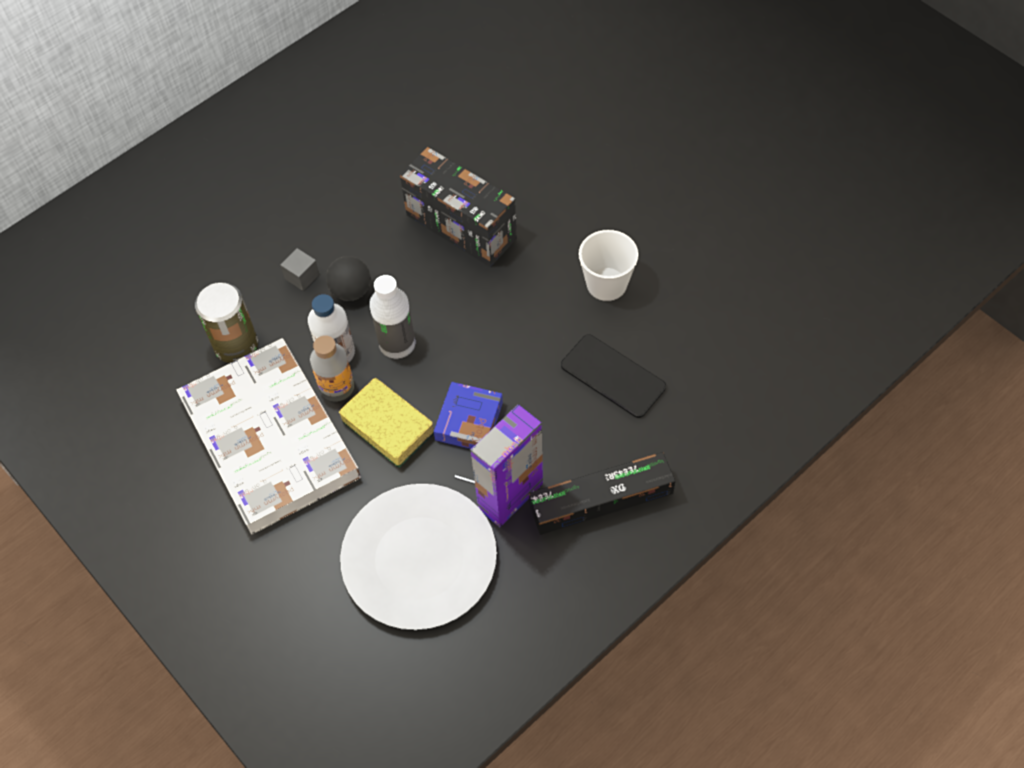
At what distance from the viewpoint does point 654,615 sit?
2317mm

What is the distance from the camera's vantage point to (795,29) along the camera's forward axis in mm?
2201

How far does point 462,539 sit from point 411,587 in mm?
95

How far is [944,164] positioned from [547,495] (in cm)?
86.6

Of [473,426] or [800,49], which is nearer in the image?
[473,426]

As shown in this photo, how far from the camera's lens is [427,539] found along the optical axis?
174.9cm

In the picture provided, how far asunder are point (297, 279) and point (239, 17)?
0.479 m

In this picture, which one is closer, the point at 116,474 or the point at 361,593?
the point at 361,593

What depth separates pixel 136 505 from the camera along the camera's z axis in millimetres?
1793

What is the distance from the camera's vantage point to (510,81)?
2163mm

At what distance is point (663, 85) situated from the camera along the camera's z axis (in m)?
2.148

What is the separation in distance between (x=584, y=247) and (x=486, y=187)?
173mm

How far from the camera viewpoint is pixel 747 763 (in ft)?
7.158

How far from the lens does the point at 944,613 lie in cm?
230.2

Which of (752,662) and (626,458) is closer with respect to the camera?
(626,458)

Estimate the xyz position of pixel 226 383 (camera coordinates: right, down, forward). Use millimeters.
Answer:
(-409, -1, 1849)

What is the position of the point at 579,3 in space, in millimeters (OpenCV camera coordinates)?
(117, -662, 2249)
